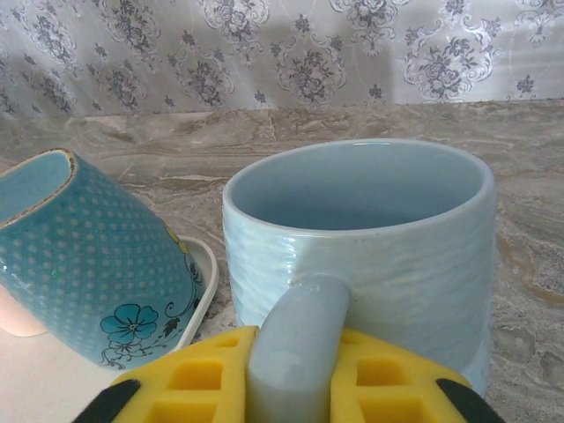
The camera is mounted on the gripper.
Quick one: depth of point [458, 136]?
Depth: 267 mm.
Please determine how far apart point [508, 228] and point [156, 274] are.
About 200 mm.
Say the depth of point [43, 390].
It's 194 mm away.
